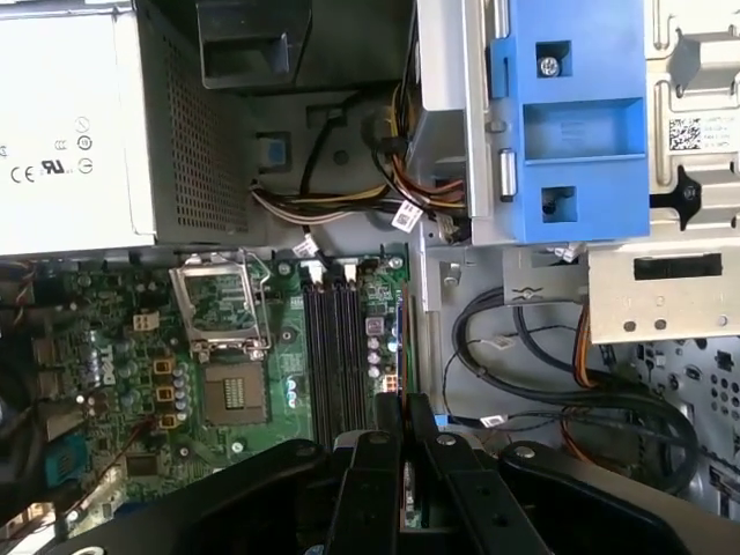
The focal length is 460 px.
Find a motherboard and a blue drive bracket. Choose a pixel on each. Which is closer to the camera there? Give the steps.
Motherboard: at (174, 409), depth ≈ 30.3 cm
Blue drive bracket: at (569, 86), depth ≈ 13.5 cm
Depths: 13.5 < 30.3
Closer: blue drive bracket
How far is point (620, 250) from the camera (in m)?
0.148
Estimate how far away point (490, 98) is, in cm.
14.5
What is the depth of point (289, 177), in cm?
30.0
